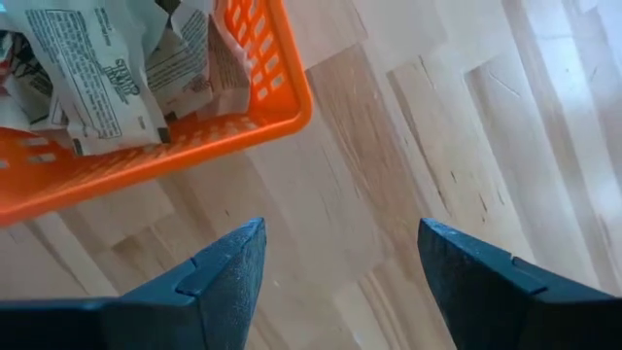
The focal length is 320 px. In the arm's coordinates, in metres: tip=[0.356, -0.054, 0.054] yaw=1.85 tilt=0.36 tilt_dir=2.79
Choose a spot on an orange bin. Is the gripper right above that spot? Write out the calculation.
Orange bin: at (51, 179)
Spot straight below the gripper: (308, 202)
Error right in the picture ≈ -0.107 m
Error up in the picture ≈ 0.017 m
Picture right, in the arm's axes = (cos(yaw), sin(yaw)) = (cos(1.85), sin(1.85)) = (-0.276, 0.961)
Picture up, in the arm's axes = (-sin(yaw), cos(yaw)) = (-0.961, -0.276)
Move = error right × picture right + error up × picture up = -0.107 × (-0.276, 0.961) + 0.017 × (-0.961, -0.276) = (0.013, -0.108) m
New position = tip + move = (0.356, -0.054) + (0.013, -0.108) = (0.369, -0.162) m
Length of the move = √(0.013² + (-0.108)²) = 0.109 m
Lined up (within 0.02 m)? 0.109 ≥ 0.02, so no
